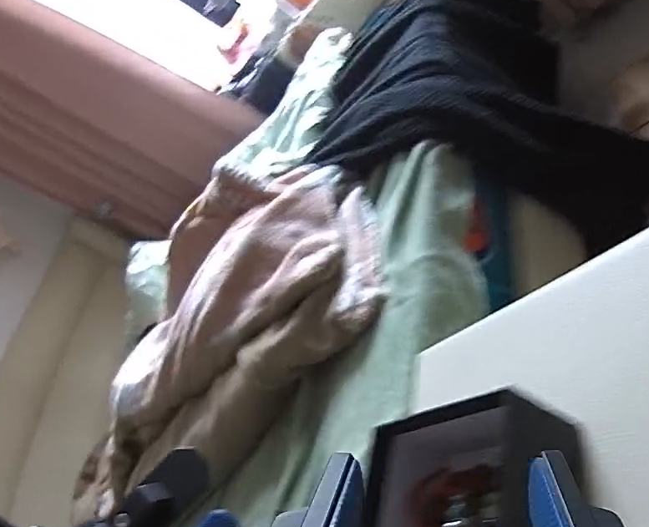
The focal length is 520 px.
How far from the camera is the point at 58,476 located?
1781mm

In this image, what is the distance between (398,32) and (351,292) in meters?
0.730

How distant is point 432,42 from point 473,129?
29.0cm

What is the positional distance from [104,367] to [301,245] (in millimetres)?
1885

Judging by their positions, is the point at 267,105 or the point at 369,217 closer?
the point at 369,217

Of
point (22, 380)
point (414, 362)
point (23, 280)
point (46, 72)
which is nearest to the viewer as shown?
point (414, 362)

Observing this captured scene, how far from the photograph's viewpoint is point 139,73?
171.2cm

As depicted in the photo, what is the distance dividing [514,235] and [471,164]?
0.111m

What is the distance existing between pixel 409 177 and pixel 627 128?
64.7 centimetres

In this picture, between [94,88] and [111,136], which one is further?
[111,136]

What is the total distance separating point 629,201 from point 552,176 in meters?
0.184

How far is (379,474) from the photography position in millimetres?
264

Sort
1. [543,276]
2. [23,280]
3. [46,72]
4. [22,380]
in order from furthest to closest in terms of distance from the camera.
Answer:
1. [23,280]
2. [22,380]
3. [46,72]
4. [543,276]

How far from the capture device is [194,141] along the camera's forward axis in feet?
6.294

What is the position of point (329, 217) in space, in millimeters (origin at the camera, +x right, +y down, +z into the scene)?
(5, -53, 600)

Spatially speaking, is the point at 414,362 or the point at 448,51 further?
the point at 448,51

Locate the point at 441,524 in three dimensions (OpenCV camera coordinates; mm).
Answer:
(57, 135, 239)

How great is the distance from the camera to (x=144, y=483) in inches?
6.07

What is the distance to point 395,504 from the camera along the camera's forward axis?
259 mm

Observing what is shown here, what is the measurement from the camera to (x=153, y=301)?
1.190m

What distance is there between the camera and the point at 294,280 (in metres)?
0.530

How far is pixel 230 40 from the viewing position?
7.907 feet

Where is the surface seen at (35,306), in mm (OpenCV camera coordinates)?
(-1359, 141, 2122)
